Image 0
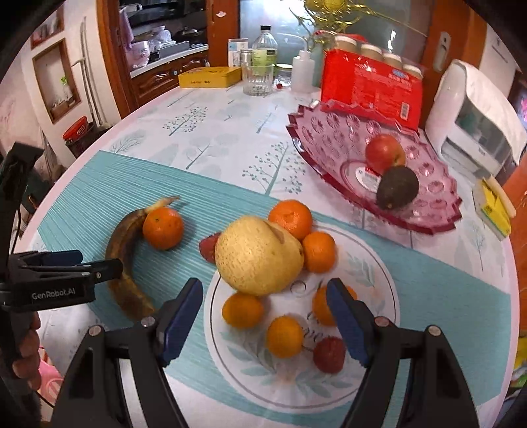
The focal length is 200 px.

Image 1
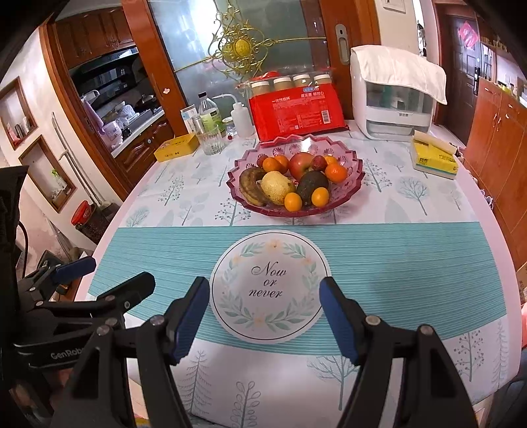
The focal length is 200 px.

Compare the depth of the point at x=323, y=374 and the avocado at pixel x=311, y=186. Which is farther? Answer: The avocado at pixel x=311, y=186.
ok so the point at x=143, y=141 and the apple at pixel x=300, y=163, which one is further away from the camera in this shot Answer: The point at x=143, y=141.
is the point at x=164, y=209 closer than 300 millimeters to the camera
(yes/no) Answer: No.
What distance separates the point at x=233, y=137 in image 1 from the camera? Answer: 686 millimeters.
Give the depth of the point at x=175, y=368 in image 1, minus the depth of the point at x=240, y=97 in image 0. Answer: -186 millimeters.
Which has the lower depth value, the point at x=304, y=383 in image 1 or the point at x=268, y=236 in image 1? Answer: The point at x=304, y=383 in image 1.
